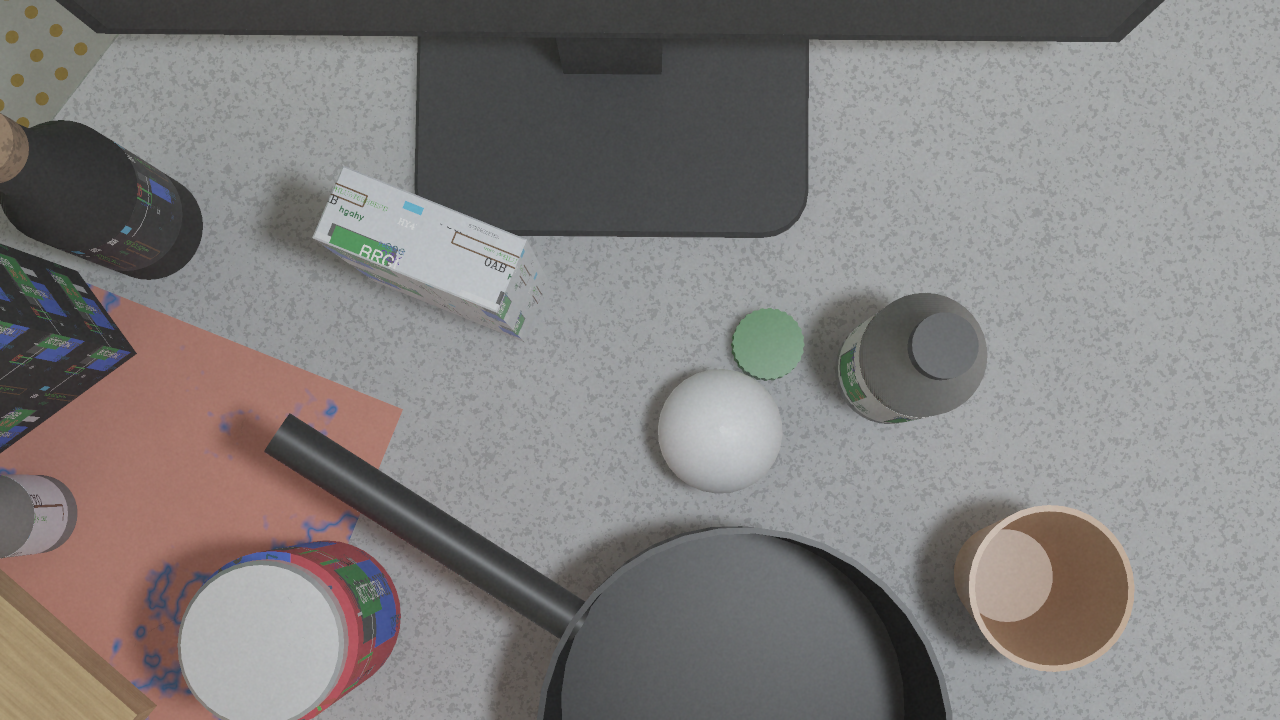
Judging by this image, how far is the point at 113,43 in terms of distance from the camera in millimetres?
907

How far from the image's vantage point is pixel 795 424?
2.916 feet

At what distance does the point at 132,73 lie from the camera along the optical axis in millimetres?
906

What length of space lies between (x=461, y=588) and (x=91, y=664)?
0.662ft

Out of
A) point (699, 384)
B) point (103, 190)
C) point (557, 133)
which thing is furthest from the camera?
point (557, 133)

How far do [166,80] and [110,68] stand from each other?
33mm

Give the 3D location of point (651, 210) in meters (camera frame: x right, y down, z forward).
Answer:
(0.006, -0.083, 0.888)

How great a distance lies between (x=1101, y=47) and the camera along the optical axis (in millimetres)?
903

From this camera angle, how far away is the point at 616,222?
34.94 inches

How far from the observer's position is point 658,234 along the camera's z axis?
0.888 m

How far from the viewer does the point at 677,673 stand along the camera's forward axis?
87.5cm

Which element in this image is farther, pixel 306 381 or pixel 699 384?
pixel 306 381

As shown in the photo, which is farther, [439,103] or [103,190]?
[439,103]

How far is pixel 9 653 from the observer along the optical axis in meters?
0.848

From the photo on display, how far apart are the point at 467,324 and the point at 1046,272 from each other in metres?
0.326

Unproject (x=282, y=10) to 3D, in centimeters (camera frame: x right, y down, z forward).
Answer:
(-16.6, -16.3, 74.2)

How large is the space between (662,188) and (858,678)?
291 mm
